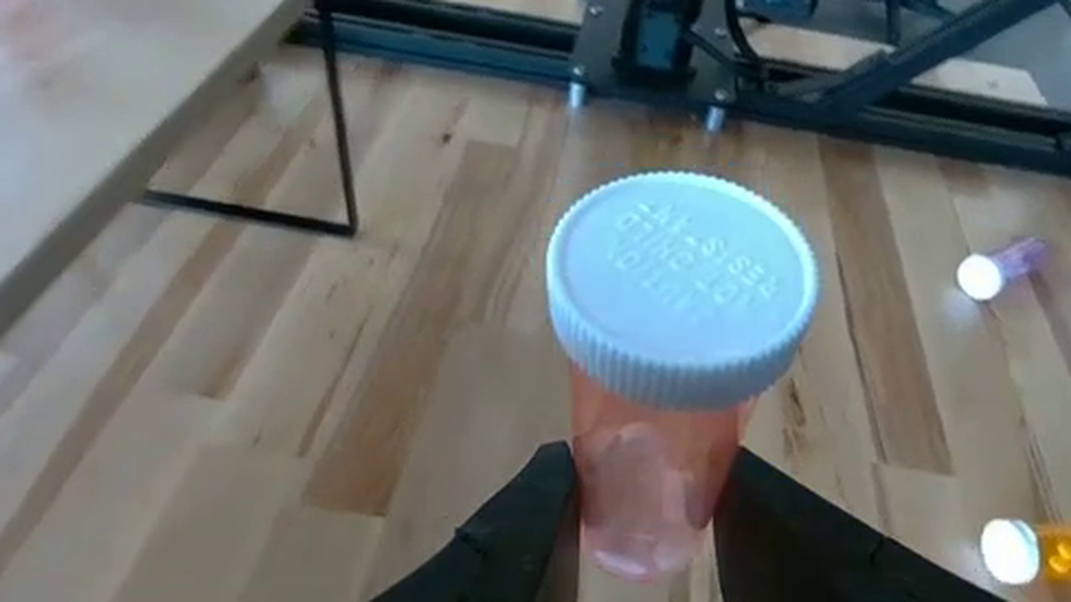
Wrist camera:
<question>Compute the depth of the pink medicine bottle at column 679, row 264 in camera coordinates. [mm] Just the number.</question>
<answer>71</answer>
